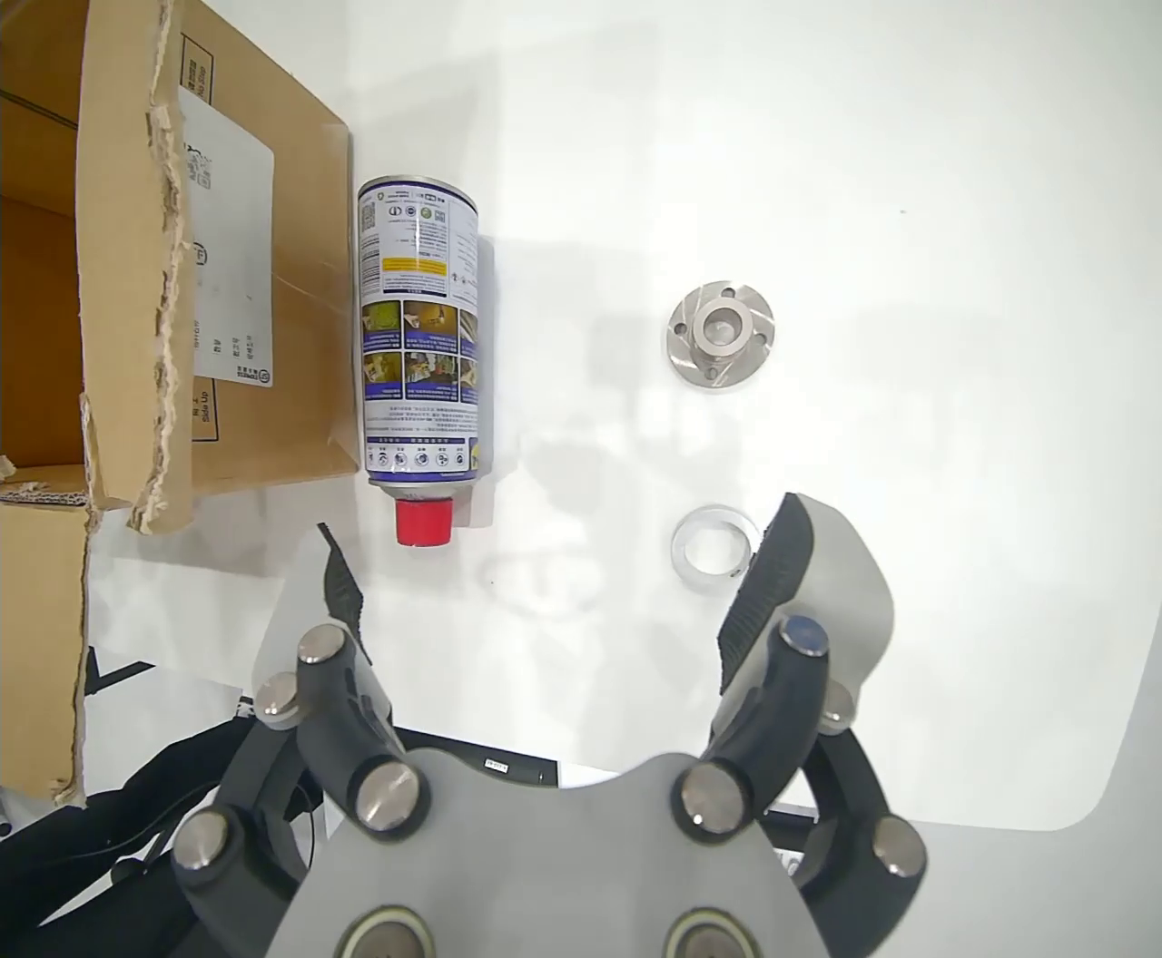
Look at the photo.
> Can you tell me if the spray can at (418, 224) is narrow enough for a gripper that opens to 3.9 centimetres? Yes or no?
No
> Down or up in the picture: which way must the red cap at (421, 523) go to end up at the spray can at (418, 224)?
Up
